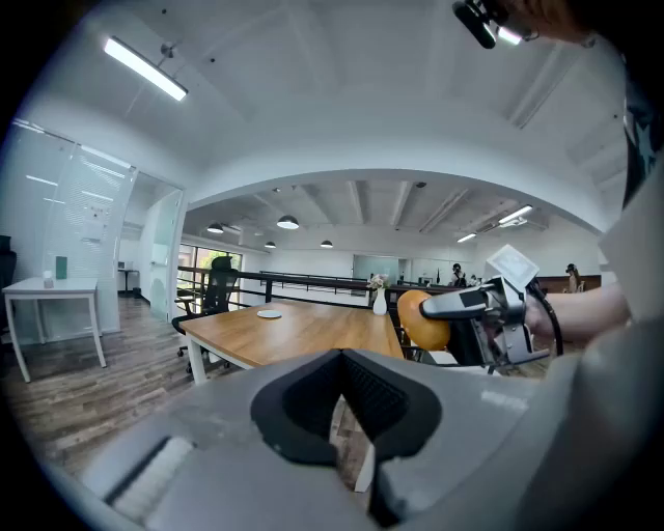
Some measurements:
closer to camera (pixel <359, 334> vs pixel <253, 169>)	pixel <359, 334>
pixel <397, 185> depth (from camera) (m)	3.88
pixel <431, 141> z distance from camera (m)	1.32
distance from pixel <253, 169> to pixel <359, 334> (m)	2.40
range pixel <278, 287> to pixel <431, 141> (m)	7.80
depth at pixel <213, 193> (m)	2.02
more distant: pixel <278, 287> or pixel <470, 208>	pixel <278, 287>
